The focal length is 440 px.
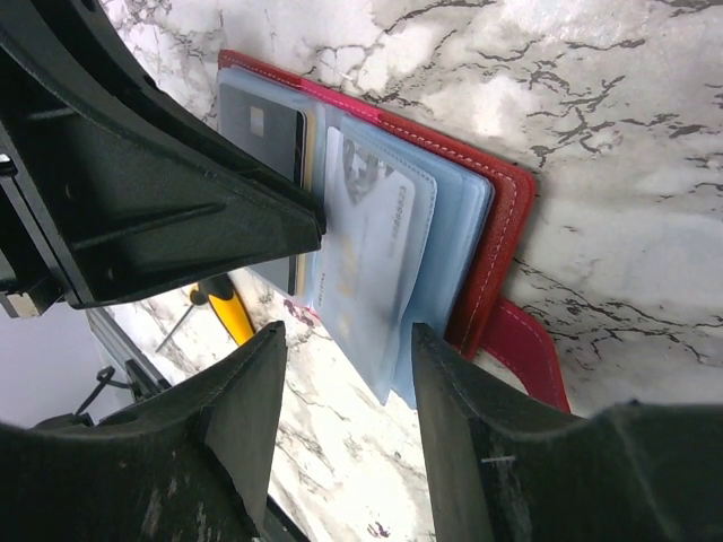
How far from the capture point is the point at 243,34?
0.619ft

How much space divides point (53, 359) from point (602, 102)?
843 mm

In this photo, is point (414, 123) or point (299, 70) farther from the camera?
point (299, 70)

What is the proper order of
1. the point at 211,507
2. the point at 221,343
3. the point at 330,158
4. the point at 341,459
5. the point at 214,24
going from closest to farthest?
the point at 211,507 < the point at 330,158 < the point at 214,24 < the point at 341,459 < the point at 221,343

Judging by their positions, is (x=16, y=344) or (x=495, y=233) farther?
(x=16, y=344)

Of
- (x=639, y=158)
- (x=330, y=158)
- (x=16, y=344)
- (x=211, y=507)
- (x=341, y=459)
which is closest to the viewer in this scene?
(x=211, y=507)

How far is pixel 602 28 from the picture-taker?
0.097 m

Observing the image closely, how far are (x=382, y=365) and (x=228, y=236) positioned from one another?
7.3cm

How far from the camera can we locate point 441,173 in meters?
0.128

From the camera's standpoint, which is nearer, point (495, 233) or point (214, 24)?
point (495, 233)

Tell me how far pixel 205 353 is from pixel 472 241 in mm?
297

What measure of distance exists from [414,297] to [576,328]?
5.1cm

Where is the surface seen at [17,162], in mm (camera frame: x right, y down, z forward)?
(-98, -32, 123)

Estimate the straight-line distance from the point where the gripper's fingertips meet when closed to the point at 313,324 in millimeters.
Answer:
79

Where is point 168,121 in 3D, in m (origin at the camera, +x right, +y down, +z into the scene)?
(-0.070, -0.055, 0.157)

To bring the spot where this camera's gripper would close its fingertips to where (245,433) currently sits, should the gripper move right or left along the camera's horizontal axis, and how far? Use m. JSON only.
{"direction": "left", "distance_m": 0.021}

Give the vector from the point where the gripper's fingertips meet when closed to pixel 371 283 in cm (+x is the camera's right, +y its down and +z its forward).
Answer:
(0.8, -1.6, 1.2)

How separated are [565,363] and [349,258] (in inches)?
3.23

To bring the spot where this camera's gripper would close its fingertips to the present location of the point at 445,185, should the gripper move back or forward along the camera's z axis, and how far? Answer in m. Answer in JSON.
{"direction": "back", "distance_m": 0.021}

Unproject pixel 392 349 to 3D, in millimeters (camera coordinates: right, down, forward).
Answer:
(10, 28, 162)

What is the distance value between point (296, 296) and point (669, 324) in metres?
0.147

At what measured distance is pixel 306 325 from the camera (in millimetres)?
231

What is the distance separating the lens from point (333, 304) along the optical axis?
18.7cm

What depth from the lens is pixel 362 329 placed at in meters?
0.174

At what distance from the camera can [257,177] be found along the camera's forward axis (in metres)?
0.169

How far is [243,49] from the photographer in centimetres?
19.1

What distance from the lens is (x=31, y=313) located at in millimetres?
137
